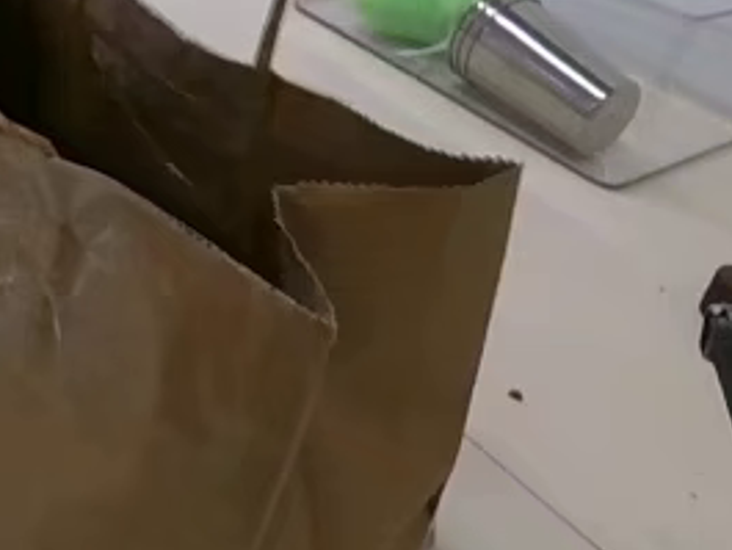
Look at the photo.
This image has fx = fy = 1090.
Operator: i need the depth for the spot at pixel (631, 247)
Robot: 50.4 cm or so.
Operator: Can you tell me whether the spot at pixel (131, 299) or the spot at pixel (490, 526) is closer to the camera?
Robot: It looks like the spot at pixel (131, 299) is nearer.
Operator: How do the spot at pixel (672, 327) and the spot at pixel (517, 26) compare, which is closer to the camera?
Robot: The spot at pixel (672, 327), it seems.
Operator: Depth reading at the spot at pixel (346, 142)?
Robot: It's about 22.7 cm away.
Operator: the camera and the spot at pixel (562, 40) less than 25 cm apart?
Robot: No.
